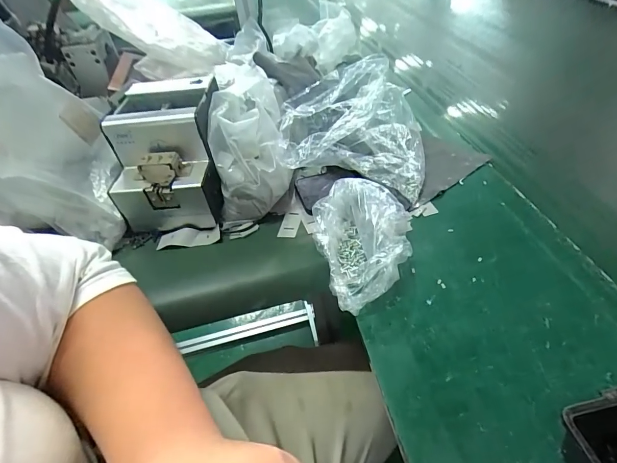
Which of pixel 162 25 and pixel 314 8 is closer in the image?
pixel 162 25

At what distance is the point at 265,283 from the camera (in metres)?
0.450

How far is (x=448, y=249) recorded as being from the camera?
0.447 m

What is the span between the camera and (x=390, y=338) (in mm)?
375

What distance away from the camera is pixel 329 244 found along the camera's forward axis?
446mm

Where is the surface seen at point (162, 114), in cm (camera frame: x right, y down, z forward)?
(-18.4, -14.8, 45.7)

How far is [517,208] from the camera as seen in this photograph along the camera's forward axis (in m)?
0.484

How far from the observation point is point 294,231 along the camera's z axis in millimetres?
491

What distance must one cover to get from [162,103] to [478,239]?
1.475ft

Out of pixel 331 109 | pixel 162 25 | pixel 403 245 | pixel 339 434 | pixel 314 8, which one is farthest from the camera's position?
pixel 314 8

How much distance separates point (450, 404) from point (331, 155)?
34.1cm

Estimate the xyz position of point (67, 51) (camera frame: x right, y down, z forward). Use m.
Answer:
(-0.383, -0.286, 0.577)

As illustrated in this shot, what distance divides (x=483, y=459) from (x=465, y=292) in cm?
16.4

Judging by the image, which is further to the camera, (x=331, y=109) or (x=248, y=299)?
(x=331, y=109)

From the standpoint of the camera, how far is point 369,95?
51.6 cm

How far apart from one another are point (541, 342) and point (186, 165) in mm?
463

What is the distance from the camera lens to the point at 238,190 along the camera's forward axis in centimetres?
47.1

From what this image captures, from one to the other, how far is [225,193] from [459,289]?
316 mm

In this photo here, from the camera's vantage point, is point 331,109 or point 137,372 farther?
point 331,109

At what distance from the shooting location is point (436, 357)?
355mm

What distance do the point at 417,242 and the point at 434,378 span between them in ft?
0.577

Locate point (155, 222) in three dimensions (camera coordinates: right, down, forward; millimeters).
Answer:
(-211, -13, 504)

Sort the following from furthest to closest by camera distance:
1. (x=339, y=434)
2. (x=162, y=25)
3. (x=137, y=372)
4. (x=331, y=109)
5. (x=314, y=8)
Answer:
(x=314, y=8)
(x=162, y=25)
(x=331, y=109)
(x=339, y=434)
(x=137, y=372)
